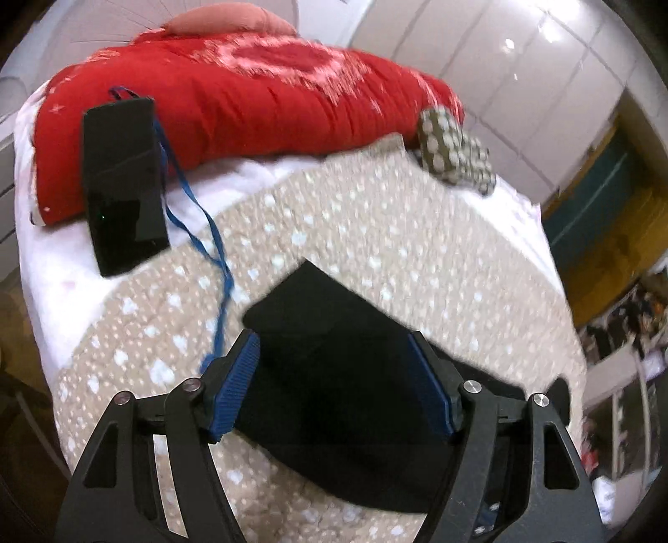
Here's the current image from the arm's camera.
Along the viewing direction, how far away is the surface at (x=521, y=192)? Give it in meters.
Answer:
Roughly 1.606 meters
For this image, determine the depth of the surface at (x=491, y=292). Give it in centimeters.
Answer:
Roughly 37.2 centimeters
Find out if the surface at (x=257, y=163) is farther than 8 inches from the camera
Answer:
Yes
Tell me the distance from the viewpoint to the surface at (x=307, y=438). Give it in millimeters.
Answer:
Roughly 149 millimeters
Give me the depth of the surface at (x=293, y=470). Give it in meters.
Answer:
Roughly 0.138 meters
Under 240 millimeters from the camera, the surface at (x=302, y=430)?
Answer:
Yes
